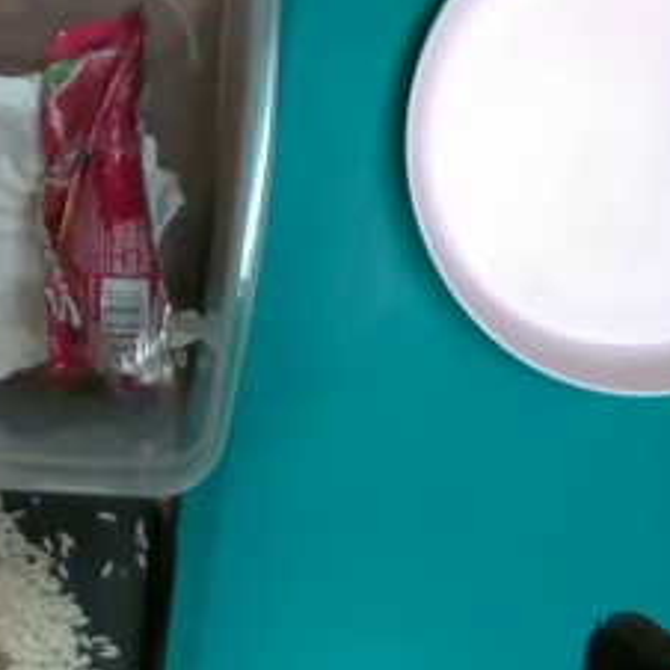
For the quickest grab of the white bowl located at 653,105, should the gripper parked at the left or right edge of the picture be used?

right

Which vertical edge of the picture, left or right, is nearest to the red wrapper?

left

